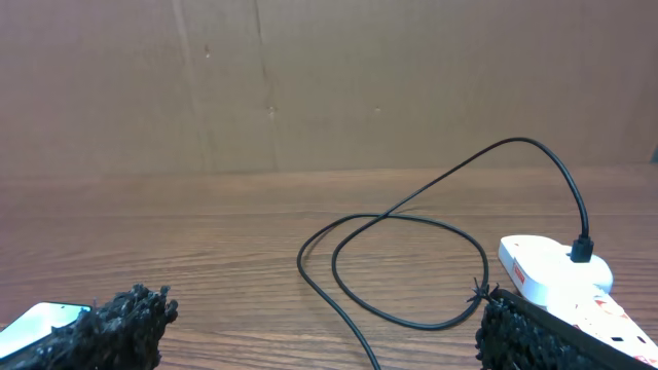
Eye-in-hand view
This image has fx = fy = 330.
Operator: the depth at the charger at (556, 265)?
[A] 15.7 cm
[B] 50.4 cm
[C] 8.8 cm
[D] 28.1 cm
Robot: [D] 28.1 cm
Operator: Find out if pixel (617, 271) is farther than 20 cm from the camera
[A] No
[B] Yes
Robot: [B] Yes
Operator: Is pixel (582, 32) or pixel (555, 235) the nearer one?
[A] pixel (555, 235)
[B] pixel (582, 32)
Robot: [A] pixel (555, 235)
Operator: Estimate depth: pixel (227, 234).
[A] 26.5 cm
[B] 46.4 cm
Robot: [B] 46.4 cm
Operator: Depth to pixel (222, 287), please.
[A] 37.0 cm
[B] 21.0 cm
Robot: [A] 37.0 cm
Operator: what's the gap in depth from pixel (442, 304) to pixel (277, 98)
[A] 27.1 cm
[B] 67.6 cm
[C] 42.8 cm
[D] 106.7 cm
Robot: [A] 27.1 cm
